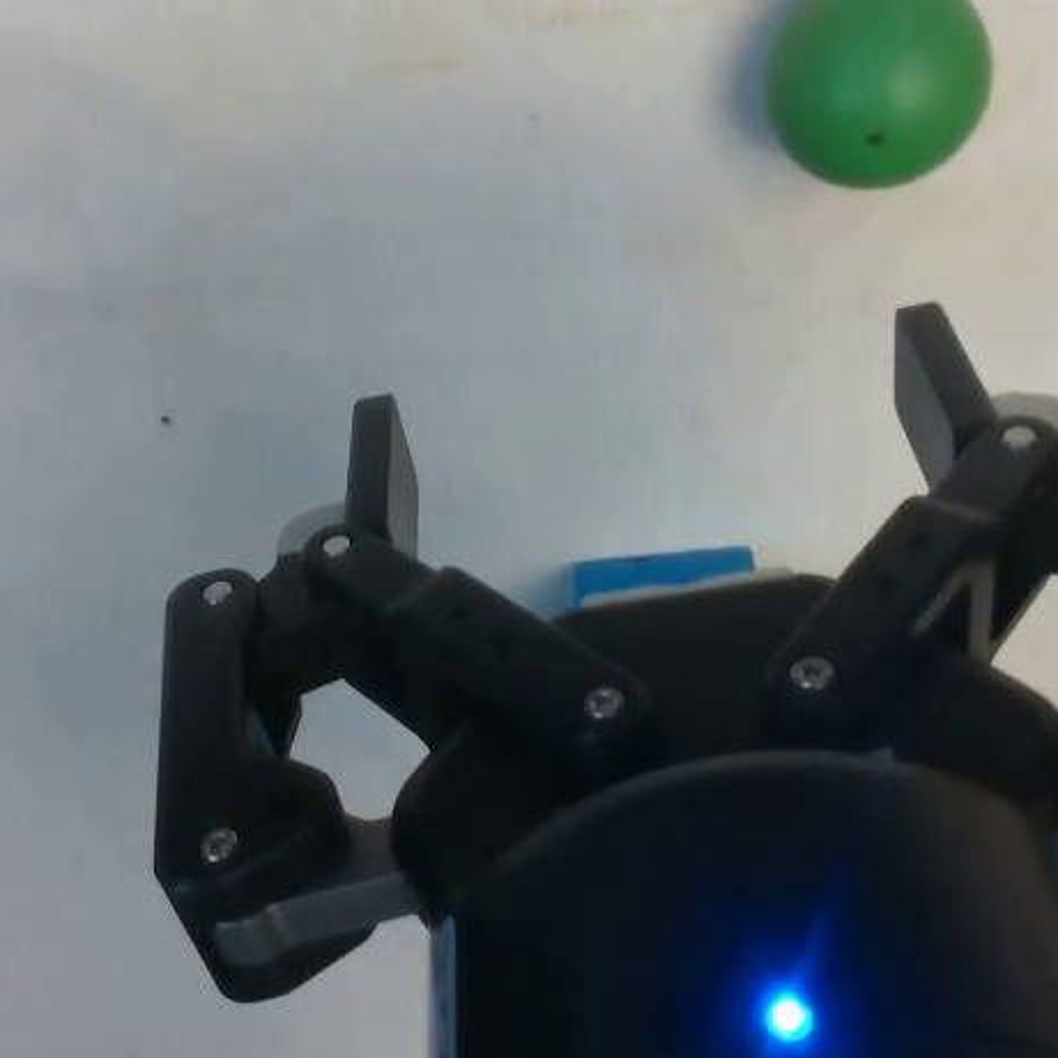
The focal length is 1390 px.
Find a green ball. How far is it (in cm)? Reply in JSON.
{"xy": [879, 86], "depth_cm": 26.9}
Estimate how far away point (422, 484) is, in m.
0.38
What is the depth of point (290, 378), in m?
0.36
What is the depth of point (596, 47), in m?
0.30
